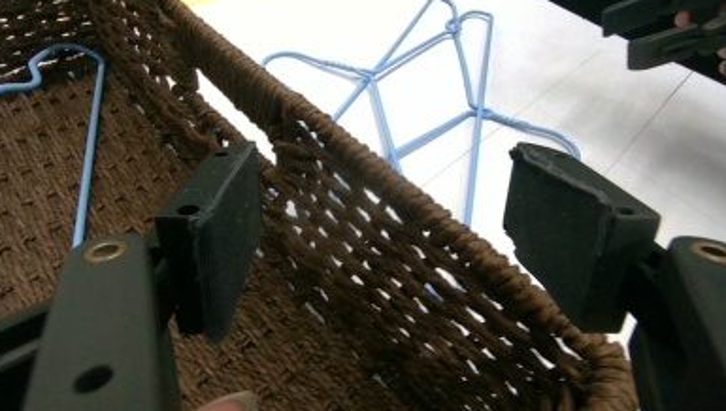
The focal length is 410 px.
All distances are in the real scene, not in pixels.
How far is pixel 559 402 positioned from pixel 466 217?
0.18 meters

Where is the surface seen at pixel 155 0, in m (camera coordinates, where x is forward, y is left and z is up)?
(0.206, 0.106, 0.104)

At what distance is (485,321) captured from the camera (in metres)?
0.14

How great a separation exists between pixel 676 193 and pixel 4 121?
51.3 centimetres

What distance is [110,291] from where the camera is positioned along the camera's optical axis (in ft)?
0.21

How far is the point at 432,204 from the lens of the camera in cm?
13.5

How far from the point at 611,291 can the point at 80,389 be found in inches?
3.62

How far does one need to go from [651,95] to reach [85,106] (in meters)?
0.54

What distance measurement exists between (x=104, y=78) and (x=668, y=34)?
0.41 m

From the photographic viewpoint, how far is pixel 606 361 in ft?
0.35

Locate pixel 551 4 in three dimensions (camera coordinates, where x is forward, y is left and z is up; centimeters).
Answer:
(55.5, -25.6, 27.2)

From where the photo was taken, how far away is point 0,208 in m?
0.23

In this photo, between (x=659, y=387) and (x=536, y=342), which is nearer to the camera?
(x=659, y=387)

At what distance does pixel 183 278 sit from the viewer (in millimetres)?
79

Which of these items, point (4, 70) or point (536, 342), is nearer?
point (536, 342)

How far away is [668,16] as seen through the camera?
15.13 inches

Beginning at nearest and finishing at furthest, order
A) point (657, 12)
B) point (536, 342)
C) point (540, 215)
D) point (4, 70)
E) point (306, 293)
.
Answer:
point (540, 215)
point (536, 342)
point (306, 293)
point (4, 70)
point (657, 12)

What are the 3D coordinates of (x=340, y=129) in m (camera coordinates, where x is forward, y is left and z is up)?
(0.154, 0.009, 0.029)

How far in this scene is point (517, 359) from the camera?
5.24 inches

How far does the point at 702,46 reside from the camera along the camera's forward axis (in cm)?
29.0

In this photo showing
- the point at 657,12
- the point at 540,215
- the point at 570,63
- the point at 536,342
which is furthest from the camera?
the point at 570,63

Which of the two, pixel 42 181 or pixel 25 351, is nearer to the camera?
pixel 25 351

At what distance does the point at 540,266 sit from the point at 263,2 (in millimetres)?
428
